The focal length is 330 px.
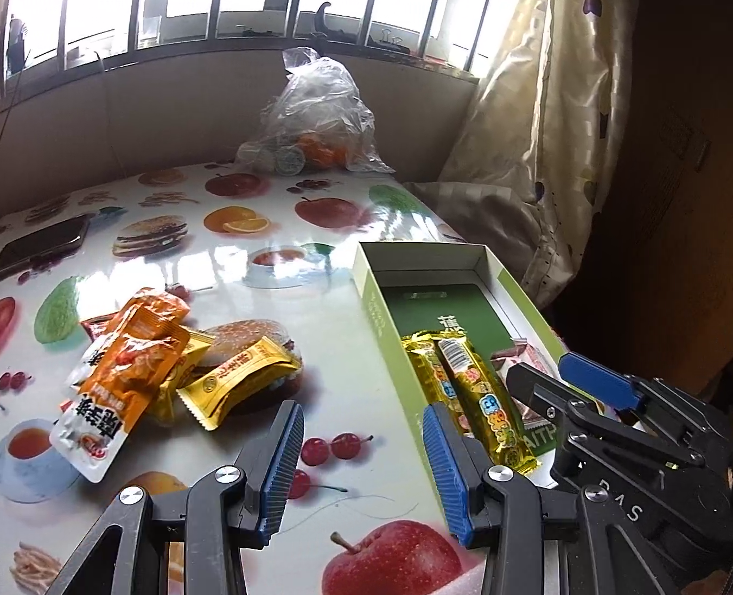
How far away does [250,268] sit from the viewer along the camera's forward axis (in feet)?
1.00

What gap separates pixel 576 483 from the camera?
0.282ft

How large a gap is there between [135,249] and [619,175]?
0.92 meters

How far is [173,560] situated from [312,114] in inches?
20.20

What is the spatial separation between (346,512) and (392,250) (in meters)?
0.23

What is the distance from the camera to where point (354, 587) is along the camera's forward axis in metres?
0.13

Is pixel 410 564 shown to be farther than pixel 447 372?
No

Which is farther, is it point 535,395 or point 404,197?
point 404,197

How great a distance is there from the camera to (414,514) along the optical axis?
16.9cm

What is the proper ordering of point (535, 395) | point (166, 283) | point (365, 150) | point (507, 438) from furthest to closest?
point (365, 150), point (166, 283), point (507, 438), point (535, 395)

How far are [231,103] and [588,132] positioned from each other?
0.67m

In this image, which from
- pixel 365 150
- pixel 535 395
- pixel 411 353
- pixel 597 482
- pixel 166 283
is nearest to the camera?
pixel 597 482

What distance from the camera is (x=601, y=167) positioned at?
52.4 cm

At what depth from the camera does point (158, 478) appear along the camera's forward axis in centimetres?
15.0

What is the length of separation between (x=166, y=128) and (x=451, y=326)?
54.7 cm

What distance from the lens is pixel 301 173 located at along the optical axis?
0.50m

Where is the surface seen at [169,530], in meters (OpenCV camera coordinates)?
(-0.048, 0.056, 0.056)

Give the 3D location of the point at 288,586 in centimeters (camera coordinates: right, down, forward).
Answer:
(-4.1, 15.3, 12.5)

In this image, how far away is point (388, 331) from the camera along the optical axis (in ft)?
0.79

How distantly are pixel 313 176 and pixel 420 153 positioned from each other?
335 millimetres

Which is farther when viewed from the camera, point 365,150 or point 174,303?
point 365,150

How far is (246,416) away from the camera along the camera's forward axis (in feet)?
0.65

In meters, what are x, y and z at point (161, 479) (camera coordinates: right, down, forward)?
(-0.123, 0.106, 0.150)
